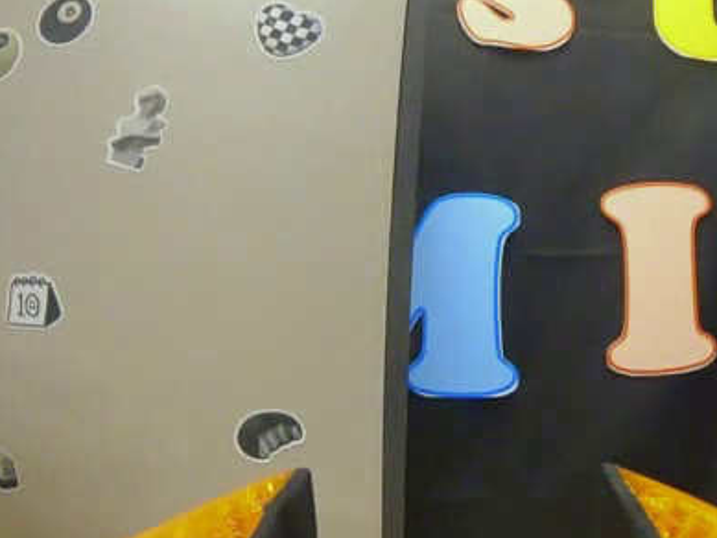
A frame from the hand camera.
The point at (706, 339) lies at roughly 68 centimetres from the camera.
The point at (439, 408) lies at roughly 75 centimetres from the camera.
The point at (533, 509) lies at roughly 72 centimetres from the camera.
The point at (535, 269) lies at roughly 74 centimetres from the camera.
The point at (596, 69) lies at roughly 75 centimetres from the camera.
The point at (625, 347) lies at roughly 71 centimetres from the camera.
